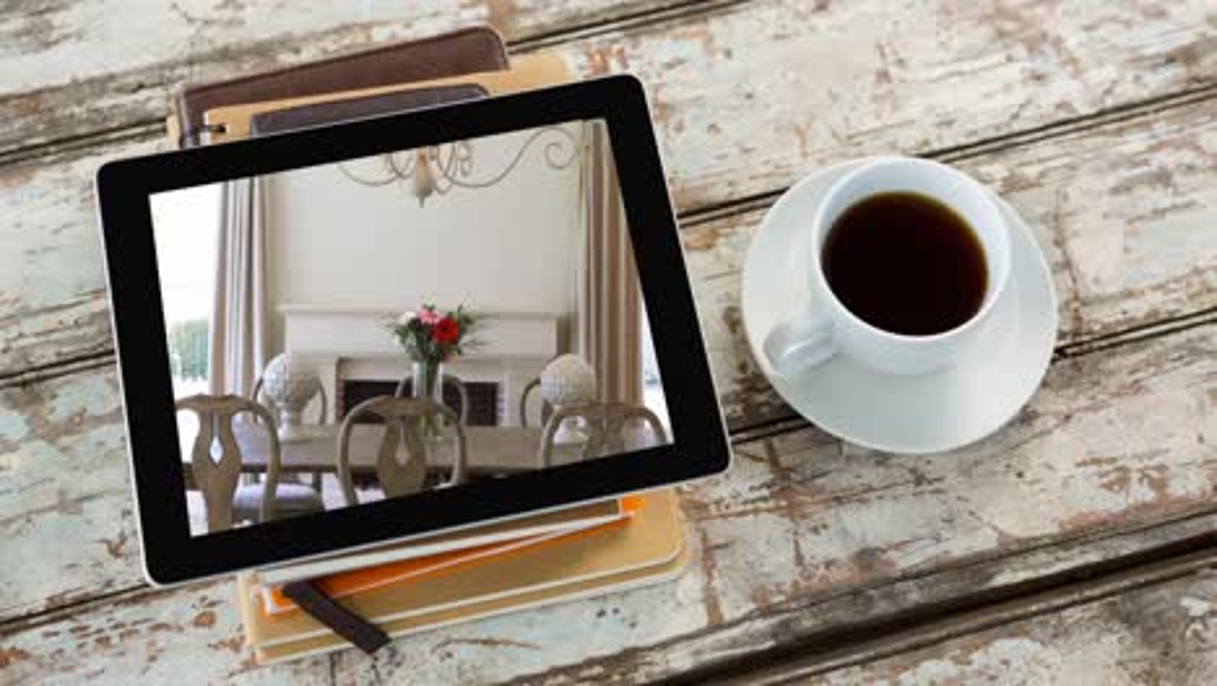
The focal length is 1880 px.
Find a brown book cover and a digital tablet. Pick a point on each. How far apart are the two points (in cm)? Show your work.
Brown book cover: at (492, 585), depth ≈ 83.6 cm
Digital tablet: at (404, 326), depth ≈ 78.5 cm
Difference across the image ≈ 12.0 cm
Depth difference = 83.6 - 78.5 = 5.1 cm
Distance = sqrt(difference across the image^2 + depth difference^2) = sqrt(12.0^2 + 5.1^2) = 13.0 cm
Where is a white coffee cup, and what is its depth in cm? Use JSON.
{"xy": [838, 318], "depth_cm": 80.2}
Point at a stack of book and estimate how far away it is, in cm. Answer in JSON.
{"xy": [456, 554], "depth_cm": 81.6}
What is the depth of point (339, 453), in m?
0.77
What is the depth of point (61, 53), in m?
0.94
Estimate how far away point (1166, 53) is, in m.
0.93
